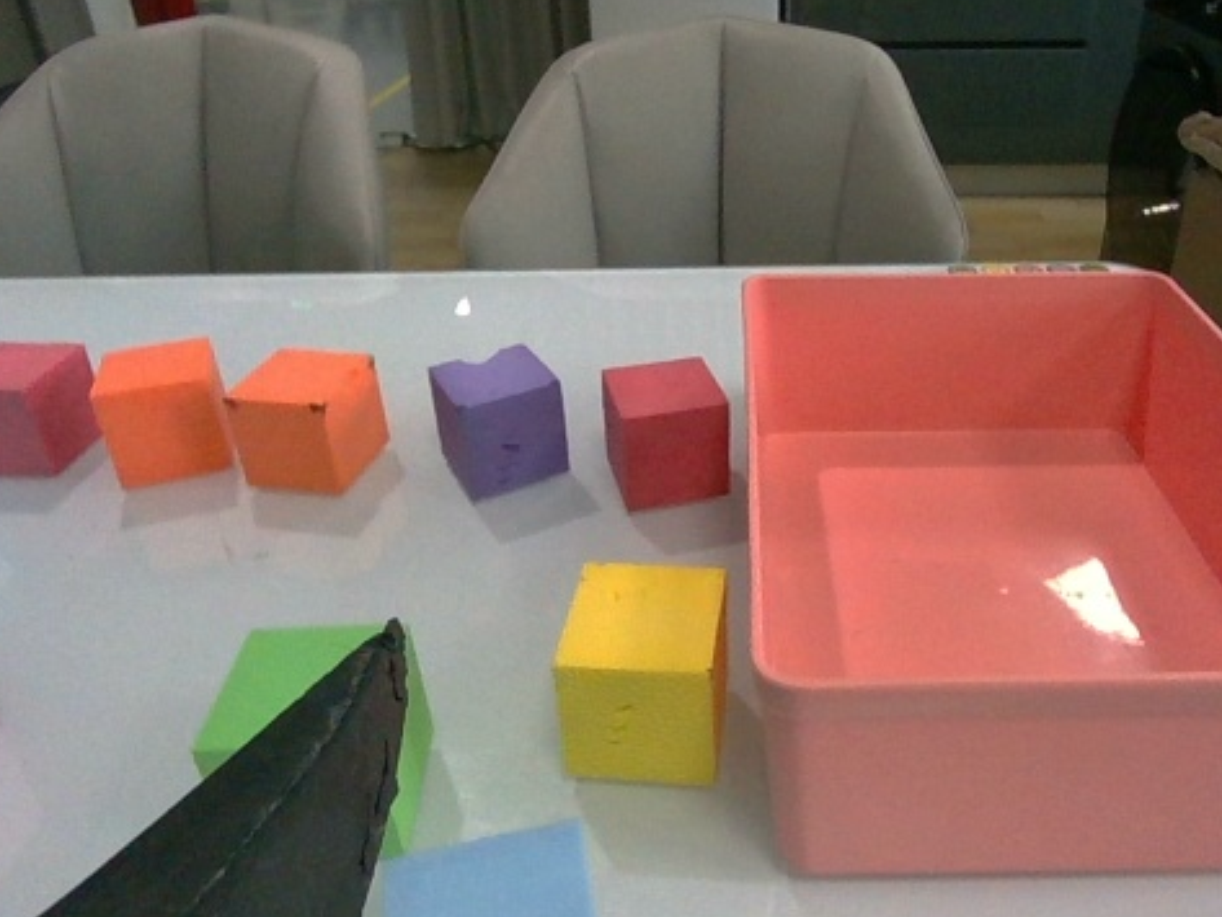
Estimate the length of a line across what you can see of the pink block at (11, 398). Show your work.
Real size ≈ 7.9 cm
Opposite edges: (11, 344), (11, 473)
Size in the image = 473 - 344 = 129 px
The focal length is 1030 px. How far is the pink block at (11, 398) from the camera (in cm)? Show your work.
Depth = focal length · real size / size in the image = 1030 · 7.9 / 129 = 63.1 cm
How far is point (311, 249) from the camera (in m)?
1.036
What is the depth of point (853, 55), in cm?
104.2
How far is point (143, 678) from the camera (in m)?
0.466
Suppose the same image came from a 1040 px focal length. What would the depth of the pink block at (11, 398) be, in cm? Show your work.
Depth = focal length · real size / size in the image = 1040 · 7.9 / 129 = 63.7 cm
